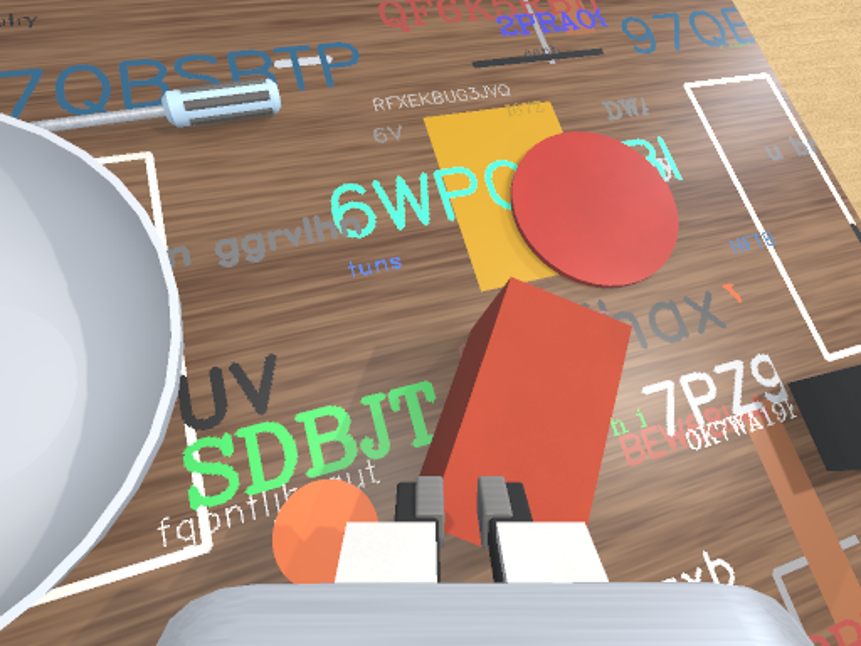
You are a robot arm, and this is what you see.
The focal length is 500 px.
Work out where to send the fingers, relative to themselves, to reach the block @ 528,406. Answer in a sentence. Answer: The displacement from the fingertips to the block @ 528,406 in the end-effector frame is 2.6 cm right, 0.7 cm up and 3.6 cm forward.
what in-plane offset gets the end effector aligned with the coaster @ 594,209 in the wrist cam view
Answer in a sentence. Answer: To face the coaster @ 594,209 head-on, the hand should translate 8.6 cm right and 5.5 cm up.
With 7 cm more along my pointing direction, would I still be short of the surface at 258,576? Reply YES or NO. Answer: NO.
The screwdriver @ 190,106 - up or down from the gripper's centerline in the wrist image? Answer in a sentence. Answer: In image space, the end effector points at the screwdriver @ 190,106 after moving up.
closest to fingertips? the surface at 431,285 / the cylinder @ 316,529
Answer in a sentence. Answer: Given the surface at 431,285 and the cylinder @ 316,529, the closer one to the gripper is the cylinder @ 316,529.
